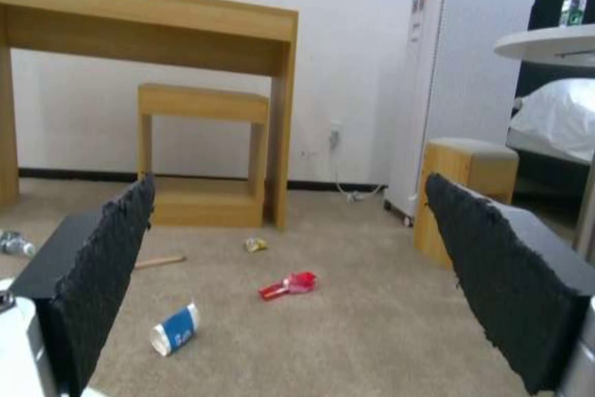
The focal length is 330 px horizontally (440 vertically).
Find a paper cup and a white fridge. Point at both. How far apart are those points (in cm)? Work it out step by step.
Paper cup: pixel (175, 331), depth ≈ 88.1 cm
White fridge: pixel (463, 77), depth ≈ 175.9 cm
Offset in the image plane ≈ 150.7 cm
Depth offset = 175.9 - 88.1 = 87.8 cm
Straight-line distance = √(offset in the image plane² + depth offset²) = √(150.7² + 87.8²) = 174.4 cm
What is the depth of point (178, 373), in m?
0.81
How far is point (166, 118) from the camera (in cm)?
206.9
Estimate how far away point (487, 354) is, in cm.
100.2
